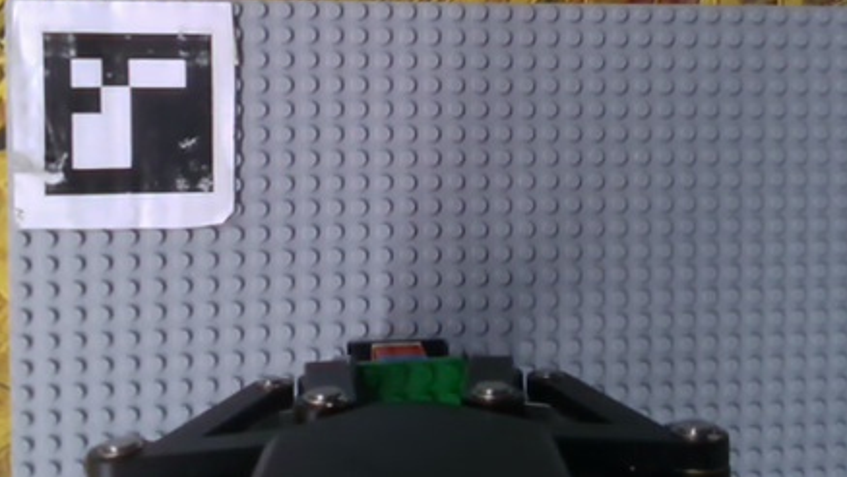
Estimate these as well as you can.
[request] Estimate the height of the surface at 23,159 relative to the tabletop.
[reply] 0 mm.
